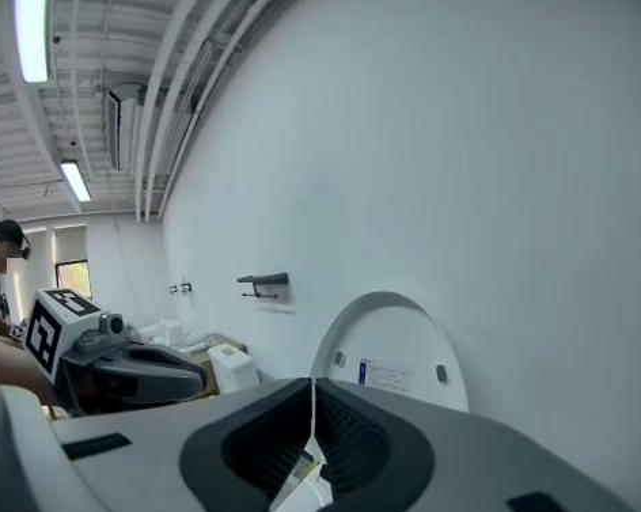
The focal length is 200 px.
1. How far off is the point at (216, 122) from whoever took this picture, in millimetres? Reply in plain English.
The z-distance from the camera to the point at (216, 122) is 1368 mm.
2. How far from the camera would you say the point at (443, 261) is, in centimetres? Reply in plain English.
The distance between the lens and the point at (443, 261) is 45 cm.
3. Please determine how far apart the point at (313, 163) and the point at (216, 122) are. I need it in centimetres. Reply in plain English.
Measured point to point, the point at (313, 163) and the point at (216, 122) are 123 cm apart.
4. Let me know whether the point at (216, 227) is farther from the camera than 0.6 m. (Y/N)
Y
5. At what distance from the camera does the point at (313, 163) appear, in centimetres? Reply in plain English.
From where the picture was taken, the point at (313, 163) is about 71 cm away.
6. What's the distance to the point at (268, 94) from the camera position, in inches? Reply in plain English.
The distance from the camera to the point at (268, 94) is 35 in.
